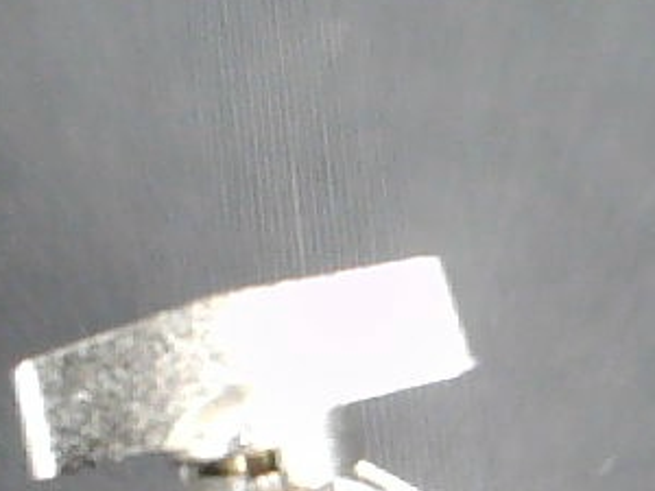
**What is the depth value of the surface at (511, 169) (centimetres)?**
28.8cm

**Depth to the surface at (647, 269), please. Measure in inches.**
11.1in

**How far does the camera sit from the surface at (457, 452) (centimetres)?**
26.7cm

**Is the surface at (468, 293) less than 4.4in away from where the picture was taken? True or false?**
false

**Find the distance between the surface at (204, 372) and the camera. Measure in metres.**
0.106m

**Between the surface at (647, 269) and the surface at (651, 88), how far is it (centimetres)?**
5.1cm

